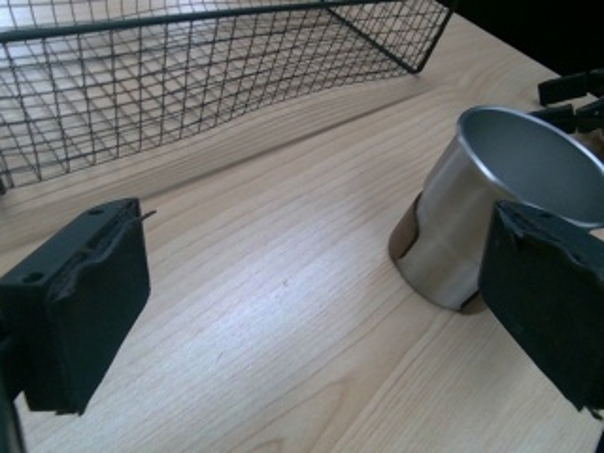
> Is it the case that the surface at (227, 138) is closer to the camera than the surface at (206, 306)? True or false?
false
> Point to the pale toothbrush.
not in frame
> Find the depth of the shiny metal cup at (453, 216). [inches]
7.3 in
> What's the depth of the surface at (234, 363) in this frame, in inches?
7.0 in
